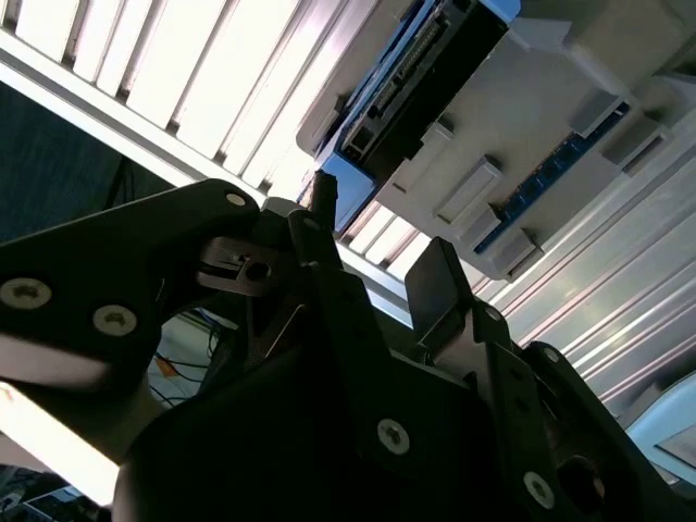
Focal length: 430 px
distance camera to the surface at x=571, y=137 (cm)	29.4
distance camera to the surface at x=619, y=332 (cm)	39.2
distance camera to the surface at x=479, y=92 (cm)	28.8
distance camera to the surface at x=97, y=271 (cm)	7.4
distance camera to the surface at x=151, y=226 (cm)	8.9
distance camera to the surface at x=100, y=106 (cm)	31.5
